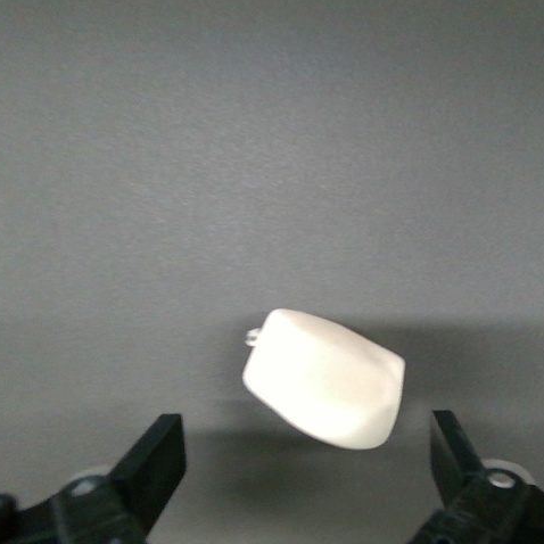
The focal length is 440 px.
1. To center the bun near 324,379 on the gripper's axis, what sideways and vertical motion is required?
Right 0.6 cm / up 2.3 cm
2. Tell me the distance from the viewpoint to the bun near 324,379.
16.6 cm
